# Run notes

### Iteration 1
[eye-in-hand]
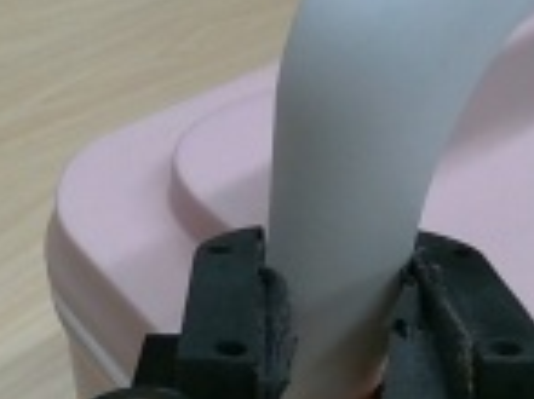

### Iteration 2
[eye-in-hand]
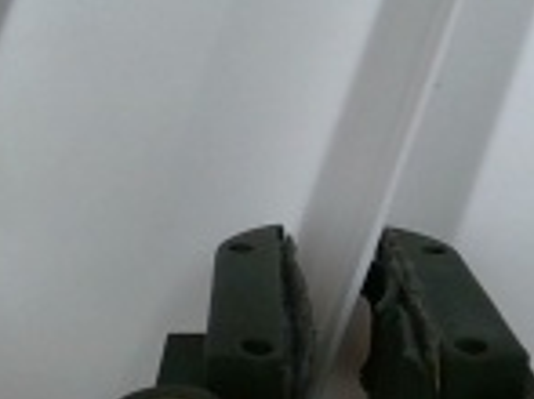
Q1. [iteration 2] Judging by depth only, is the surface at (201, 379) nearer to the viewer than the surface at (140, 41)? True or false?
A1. true

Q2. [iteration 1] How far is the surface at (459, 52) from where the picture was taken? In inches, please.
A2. Seen from the camera, the surface at (459, 52) lies at a depth of 3.3 inches.

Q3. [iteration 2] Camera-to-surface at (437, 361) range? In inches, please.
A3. By my estimate, the surface at (437, 361) is 2.9 inches from the camera.

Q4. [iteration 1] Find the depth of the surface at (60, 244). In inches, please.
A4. The surface at (60, 244) has a depth from the camera of 5.6 inches.

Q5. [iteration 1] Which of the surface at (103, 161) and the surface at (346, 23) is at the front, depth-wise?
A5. Measured from the camera, the closer of the surface at (103, 161) and the surface at (346, 23) is the surface at (346, 23).

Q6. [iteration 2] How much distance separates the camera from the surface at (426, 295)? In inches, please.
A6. Looking through the camera, the surface at (426, 295) is about 3.2 inches away.

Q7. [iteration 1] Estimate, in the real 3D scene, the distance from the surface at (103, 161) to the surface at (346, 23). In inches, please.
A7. Measured in 3D, the distance from the surface at (103, 161) to the surface at (346, 23) is 3.2 inches.

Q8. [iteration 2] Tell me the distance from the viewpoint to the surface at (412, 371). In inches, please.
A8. Relative to the camera, the surface at (412, 371) sits at a depth of 3.1 inches.

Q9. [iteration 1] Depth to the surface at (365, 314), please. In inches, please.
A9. The distance from the camera to the surface at (365, 314) is 3.7 inches.

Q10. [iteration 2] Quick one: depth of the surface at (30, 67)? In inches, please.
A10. From where the picture was taken, the surface at (30, 67) is about 5.9 inches away.

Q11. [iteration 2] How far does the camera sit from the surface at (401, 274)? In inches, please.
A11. The camera sees the surface at (401, 274) at a depth of 3.4 inches.

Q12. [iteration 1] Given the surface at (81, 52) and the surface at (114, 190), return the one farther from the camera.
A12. Depth comparison of the surface at (81, 52) and the surface at (114, 190): the farther is the surface at (81, 52).

